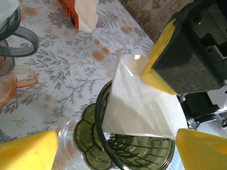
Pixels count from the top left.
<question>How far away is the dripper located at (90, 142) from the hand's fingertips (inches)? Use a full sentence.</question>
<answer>The dripper located at (90, 142) is located 3.9 in from the end effector's fingertips.</answer>
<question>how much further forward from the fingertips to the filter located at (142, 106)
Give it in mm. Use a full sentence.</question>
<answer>The gripper's remaining advance to be level with the filter located at (142, 106) is 40 mm.</answer>
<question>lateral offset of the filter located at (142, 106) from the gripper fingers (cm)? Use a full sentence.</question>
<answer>With respect to the gripper tips, the lateral displacement of the filter located at (142, 106) is 2.4 cm to the right.</answer>
